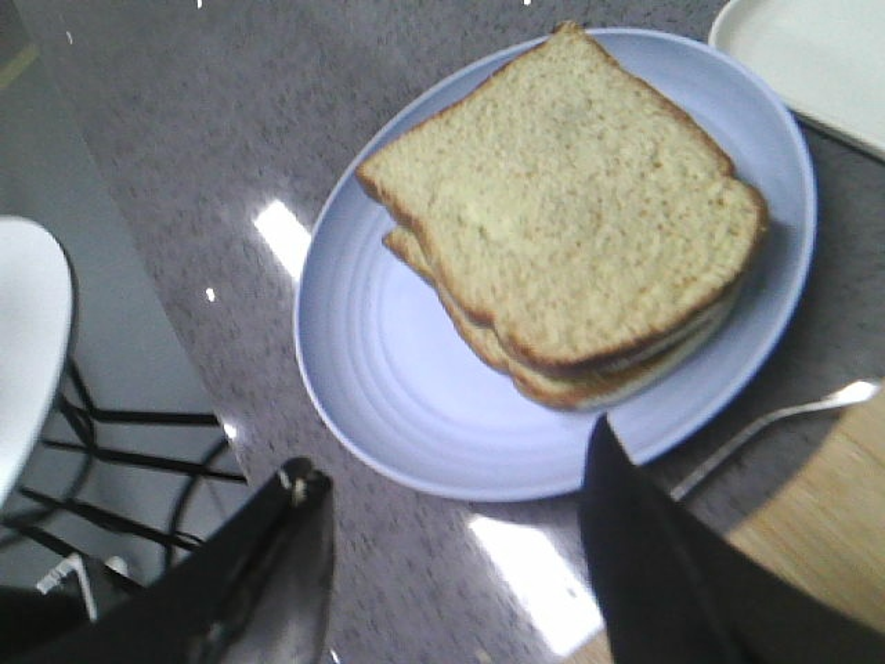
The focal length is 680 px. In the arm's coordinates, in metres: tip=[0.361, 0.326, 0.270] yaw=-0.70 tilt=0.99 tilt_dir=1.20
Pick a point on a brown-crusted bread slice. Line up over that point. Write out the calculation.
Brown-crusted bread slice: pixel (573, 208)
Where the gripper would land: (656, 620)
Offset right in the image ≈ 0.007 m (measured in the arm's xy plane; from this camera angle, the point appears left of the landing spot)
Offset up in the image ≈ 0.130 m
Image right, in the arm's axes = (cos(yaw), sin(yaw)) = (cos(-0.70), sin(-0.70)) = (0.765, -0.644)
Image up, in the arm's axes = (-sin(yaw), cos(yaw)) = (0.644, 0.765)
Move = offset right * image right + offset up * image up = 0.007 * (0.765, -0.644) + 0.130 * (0.644, 0.765) = (0.089, 0.095) m
Target = tip + move = (0.361, 0.326) + (0.089, 0.095) = (0.450, 0.421) m
Distance to move = sqrt(0.089^2 + 0.095^2) = 0.130 m
Lined up before the move (within 0.02 m)? 0.130 >= 0.02, so no
